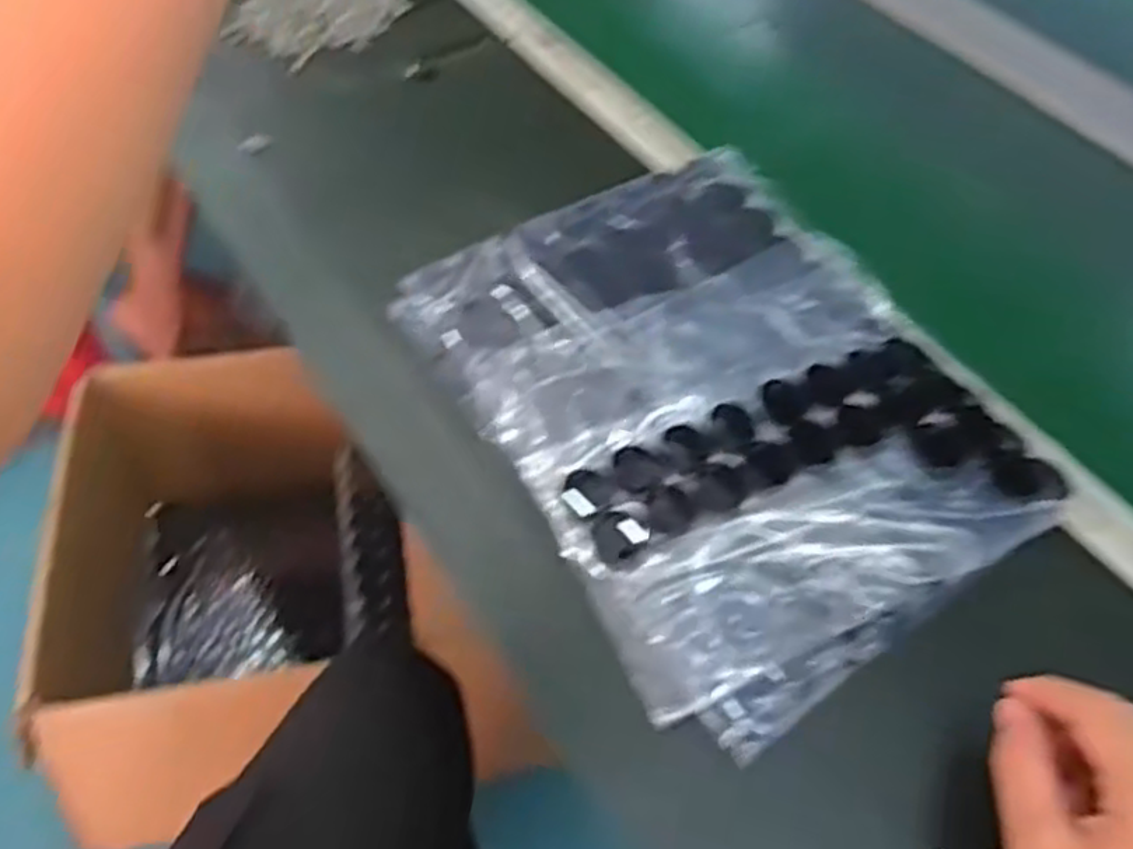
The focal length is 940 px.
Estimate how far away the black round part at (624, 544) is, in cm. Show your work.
Edge pixels: (590, 534), (650, 534)
Physical size ≈ 3.2 cm
Apparent size = 650 − 590 = 60 px
Distance = focal length × physical size / apparent size = 940 × 3.2 / 60 = 50.1 cm
